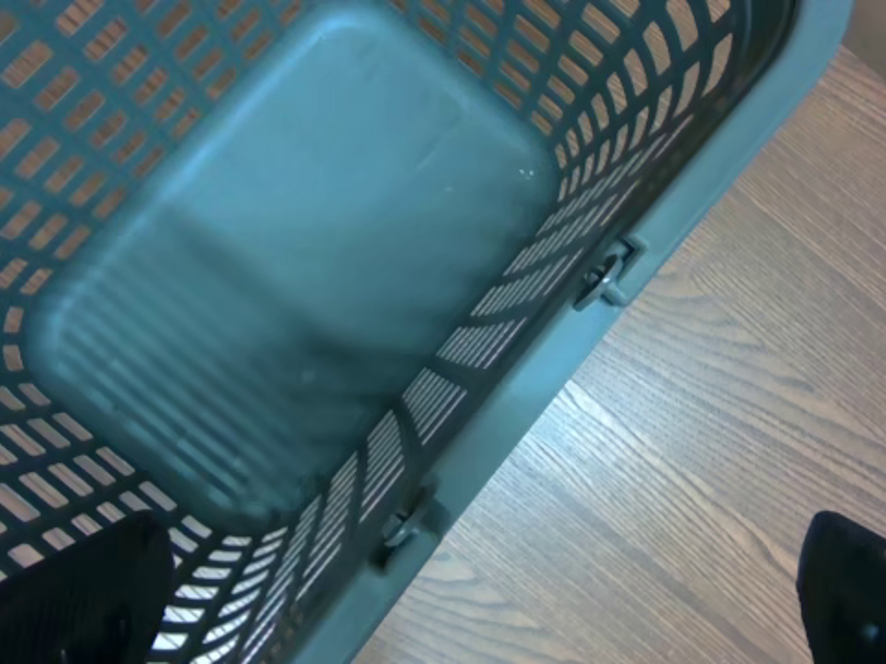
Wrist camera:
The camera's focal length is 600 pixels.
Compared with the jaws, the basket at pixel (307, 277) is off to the left.
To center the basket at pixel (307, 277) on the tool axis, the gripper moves 12 centimetres left and 8 centimetres down.
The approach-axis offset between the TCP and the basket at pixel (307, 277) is 34 centimetres.
